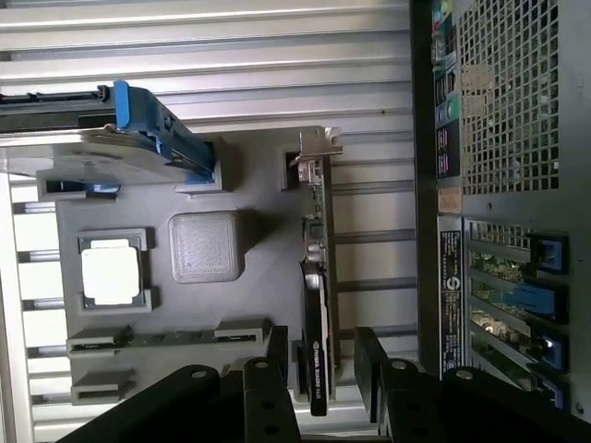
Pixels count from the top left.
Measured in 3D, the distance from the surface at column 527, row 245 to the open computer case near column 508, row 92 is 3.0 inches.
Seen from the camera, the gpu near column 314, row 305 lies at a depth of 8.4 inches.
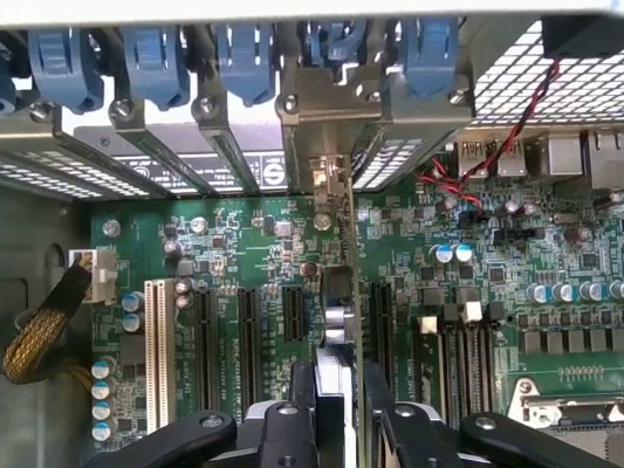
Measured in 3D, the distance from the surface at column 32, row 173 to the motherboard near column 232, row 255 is 3.7 inches.
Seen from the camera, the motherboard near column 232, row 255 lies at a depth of 8.6 inches.
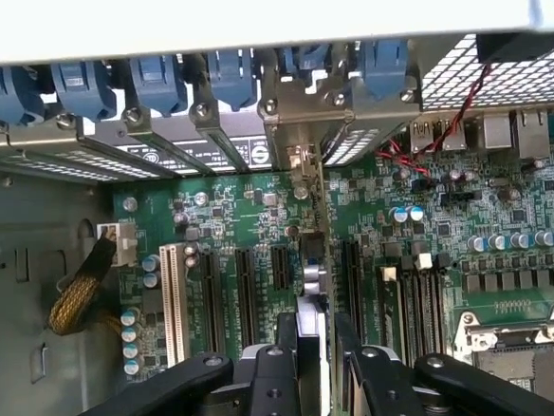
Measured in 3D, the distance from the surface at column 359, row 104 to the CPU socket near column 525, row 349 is 7.7 inches.
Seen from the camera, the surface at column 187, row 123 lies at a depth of 4.5 inches.
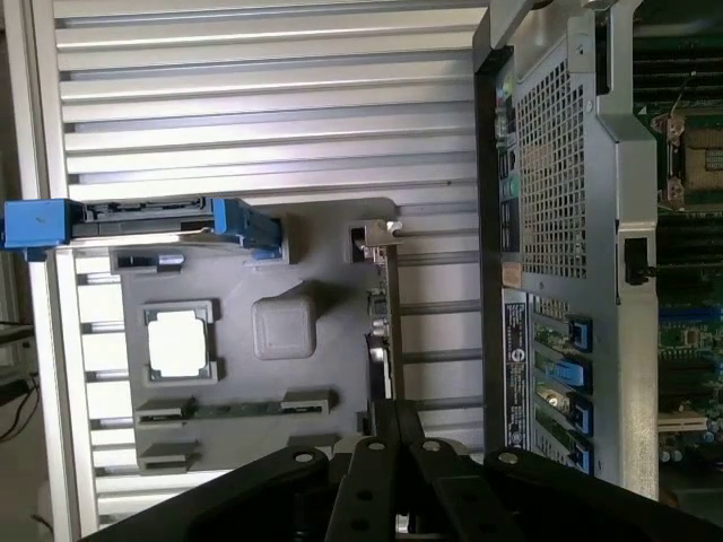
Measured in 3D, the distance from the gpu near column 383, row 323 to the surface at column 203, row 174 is 7.6 inches.
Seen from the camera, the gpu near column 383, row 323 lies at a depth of 11.0 inches.
